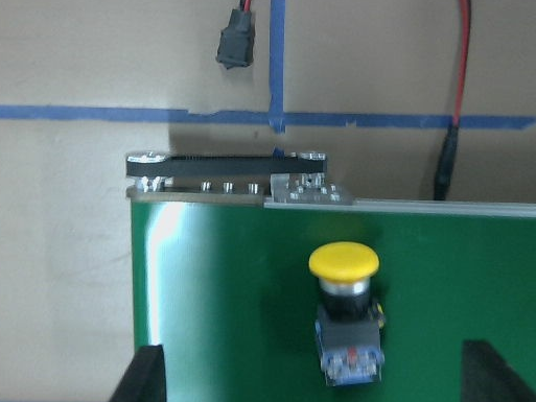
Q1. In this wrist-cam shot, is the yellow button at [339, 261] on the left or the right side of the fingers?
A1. Right.

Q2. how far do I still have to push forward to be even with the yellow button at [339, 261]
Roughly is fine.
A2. 5 in.

